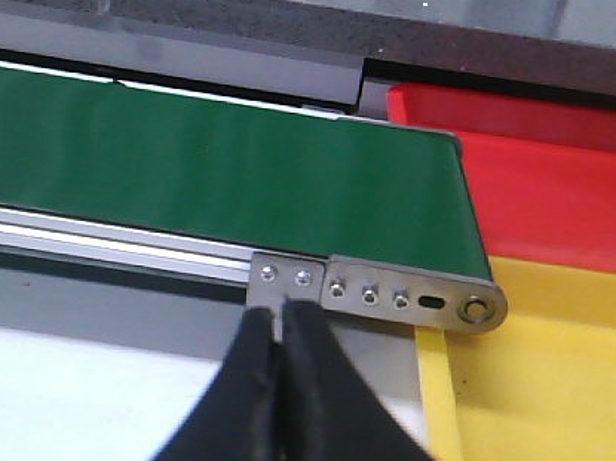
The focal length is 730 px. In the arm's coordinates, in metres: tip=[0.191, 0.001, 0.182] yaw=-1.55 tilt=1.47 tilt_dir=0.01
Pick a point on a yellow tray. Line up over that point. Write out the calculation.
Yellow tray: at (613, 403)
Spot straight below the gripper: below the image
Gap right in the image ≈ 0.179 m
Gap up in the image ≈ 0.179 m
Image right, in the arm's axes = (cos(yaw), sin(yaw)) = (cos(-1.55), sin(-1.55)) = (0.021, -1.000)
Image up, in the arm's axes = (-sin(yaw), cos(yaw)) = (1.000, 0.021)
Move = gap right × image right + gap up × image up = 0.179 × (0.021, -1.000) + 0.179 × (1.000, 0.021) = (0.183, -0.175) m
Target = tip + move = (0.191, 0.001) + (0.183, -0.175) = (0.374, -0.174) m
Distance to move = √(0.183² + (-0.175)²) = 0.253 m
Lined up to begin with (within 0.02 m)? 0.253 ≥ 0.02, so no
